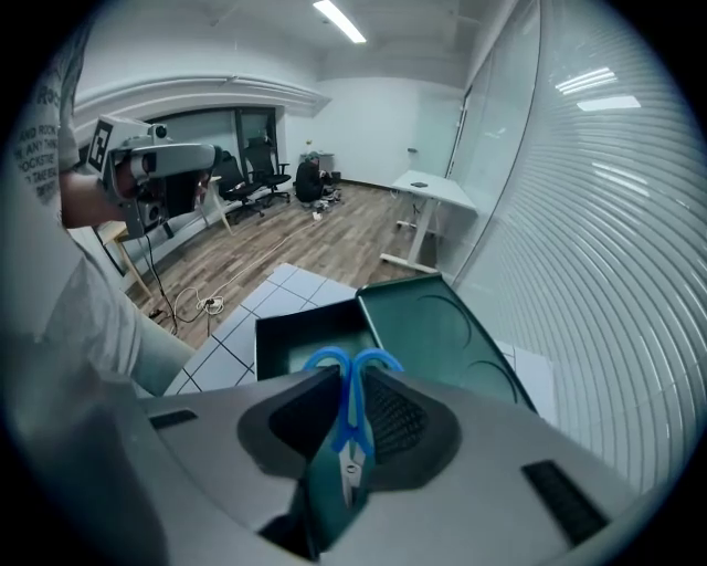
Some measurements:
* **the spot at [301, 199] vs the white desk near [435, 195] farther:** spot at [301, 199]
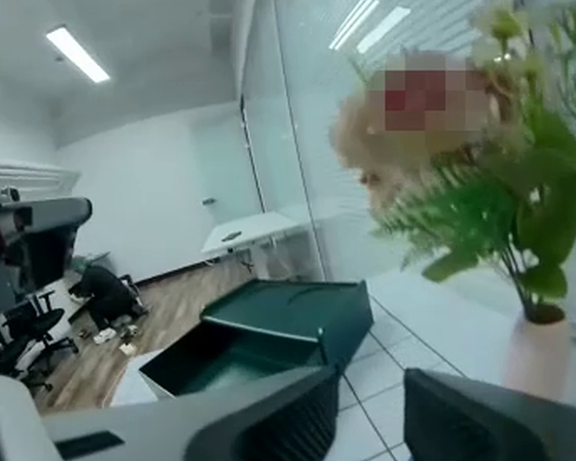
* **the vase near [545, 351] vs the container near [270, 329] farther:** container
